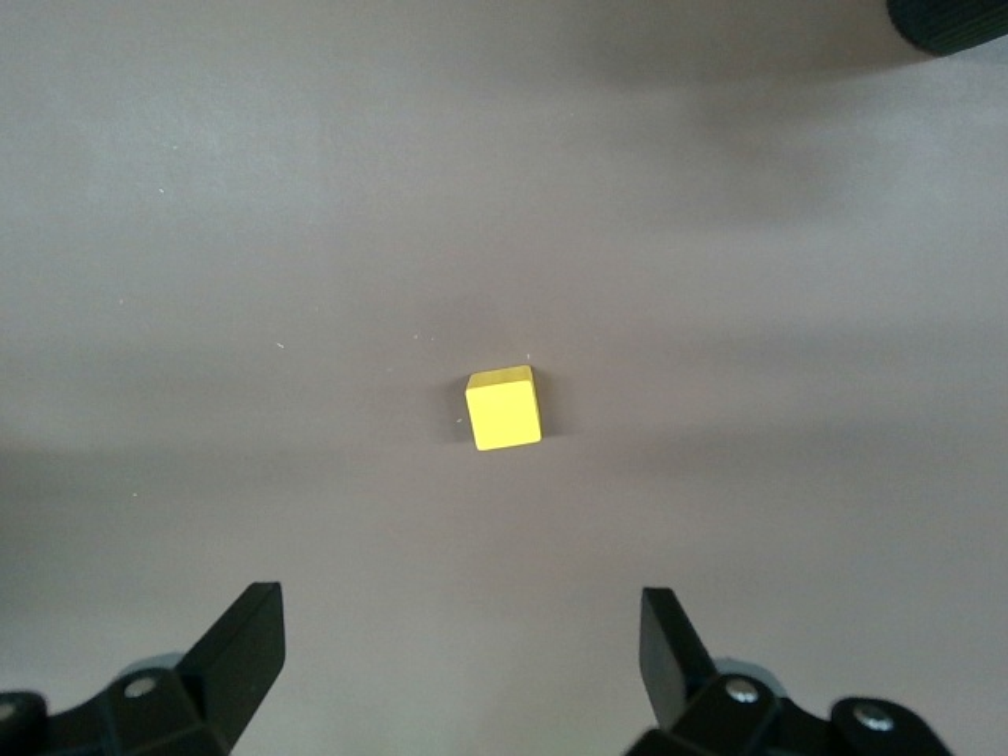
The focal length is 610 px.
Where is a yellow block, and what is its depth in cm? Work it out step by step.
Location: (498, 394)
Edge pixels: (497, 371), (508, 445)
Apparent size = √((508 - 497)² + (445 - 371)²) = 75 px
Actual size ≈ 5.8 cm
Depth = focal length × actual size / apparent size = 610 × 5.8 / 75 = 47.2 cm
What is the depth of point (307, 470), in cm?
52.2
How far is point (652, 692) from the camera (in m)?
0.136
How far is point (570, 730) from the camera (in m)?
0.592
